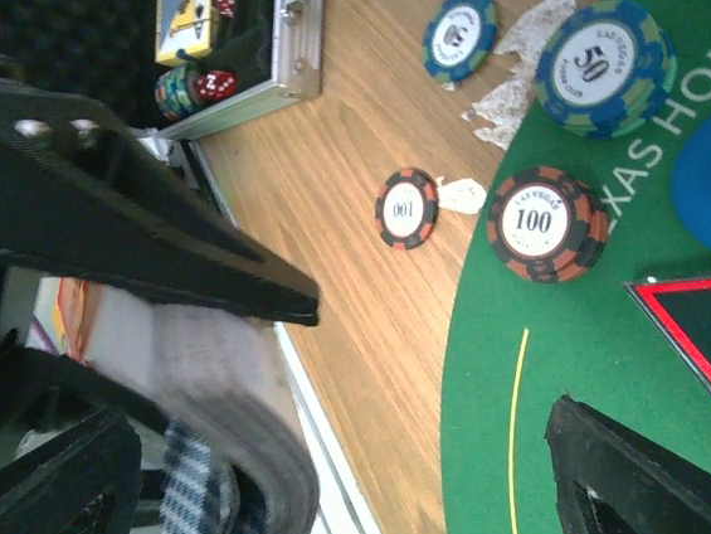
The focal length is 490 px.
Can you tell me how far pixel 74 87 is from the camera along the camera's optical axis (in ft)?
1.300

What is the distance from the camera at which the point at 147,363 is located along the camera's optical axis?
0.073m

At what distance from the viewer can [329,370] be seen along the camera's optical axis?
11.56 inches

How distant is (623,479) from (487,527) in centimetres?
16.2

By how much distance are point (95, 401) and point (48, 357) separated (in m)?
0.022

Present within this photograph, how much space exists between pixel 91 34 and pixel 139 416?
1.288 ft

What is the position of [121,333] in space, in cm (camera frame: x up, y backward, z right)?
(-1.1, -8.1, -3.9)

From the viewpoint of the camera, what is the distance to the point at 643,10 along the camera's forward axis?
0.151 metres

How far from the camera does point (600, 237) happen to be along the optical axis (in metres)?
0.171

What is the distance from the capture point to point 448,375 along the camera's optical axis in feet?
0.738

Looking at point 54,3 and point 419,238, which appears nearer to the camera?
point 419,238

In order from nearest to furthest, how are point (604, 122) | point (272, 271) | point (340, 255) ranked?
point (272, 271)
point (604, 122)
point (340, 255)

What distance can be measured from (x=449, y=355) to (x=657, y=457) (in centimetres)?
15.5

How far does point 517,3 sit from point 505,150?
0.060 metres

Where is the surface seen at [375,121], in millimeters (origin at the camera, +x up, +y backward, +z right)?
(78, -264, 11)

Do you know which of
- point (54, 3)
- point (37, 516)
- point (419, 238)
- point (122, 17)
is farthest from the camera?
point (122, 17)

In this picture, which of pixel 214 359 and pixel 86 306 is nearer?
pixel 214 359

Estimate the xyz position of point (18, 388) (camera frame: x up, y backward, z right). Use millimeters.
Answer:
(-32, -126, -88)

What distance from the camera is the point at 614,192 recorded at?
0.171 m

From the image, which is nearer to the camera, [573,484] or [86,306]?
[573,484]

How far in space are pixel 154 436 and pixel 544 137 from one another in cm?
16.9

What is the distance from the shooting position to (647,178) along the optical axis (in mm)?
163

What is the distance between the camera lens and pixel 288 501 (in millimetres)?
80
